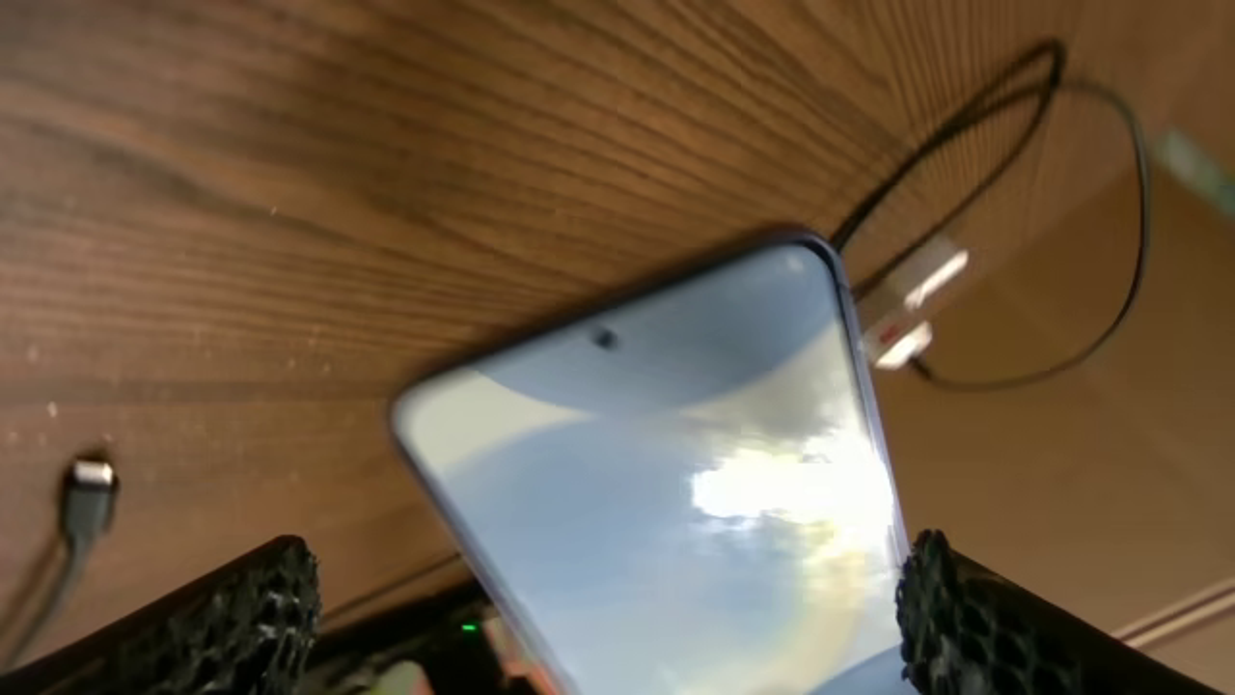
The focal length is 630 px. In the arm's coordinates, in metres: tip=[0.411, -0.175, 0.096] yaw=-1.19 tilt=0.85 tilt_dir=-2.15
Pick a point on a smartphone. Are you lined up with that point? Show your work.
Smartphone: at (674, 481)
Spot straight below the gripper: (538, 448)
Gap right in the picture ≈ 0.017 m
Gap up in the picture ≈ -0.009 m
Picture right, in the arm's axes = (cos(yaw), sin(yaw)) = (cos(-1.19), sin(-1.19)) = (0.372, -0.928)
Picture up, in the arm's axes = (-sin(yaw), cos(yaw)) = (0.928, 0.372)
Move = gap right · picture right + gap up · picture up = 0.017 · (0.372, -0.928) + (-0.009) · (0.928, 0.372) = (-0.002, -0.019) m
Goal = tip + move = (0.411, -0.175) + (-0.002, -0.019) = (0.409, -0.194) m
Length of the move = √((-0.002)² + (-0.019)²) = 0.019 m
Lined up (within 0.02 m)? 0.019 < 0.02, so yes
